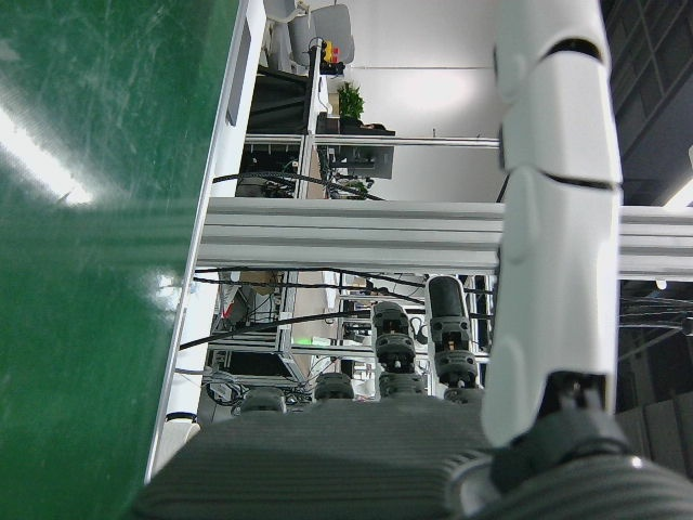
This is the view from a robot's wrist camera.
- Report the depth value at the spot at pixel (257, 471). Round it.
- I'd say 3 inches.
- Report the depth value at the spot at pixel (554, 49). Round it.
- I'd say 3 inches.
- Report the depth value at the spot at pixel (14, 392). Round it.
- I'd say 6 inches.
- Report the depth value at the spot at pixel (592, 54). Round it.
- I'd say 3 inches.
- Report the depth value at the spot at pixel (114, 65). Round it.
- I'd say 8 inches.
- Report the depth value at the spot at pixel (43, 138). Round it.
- I'd say 6 inches.
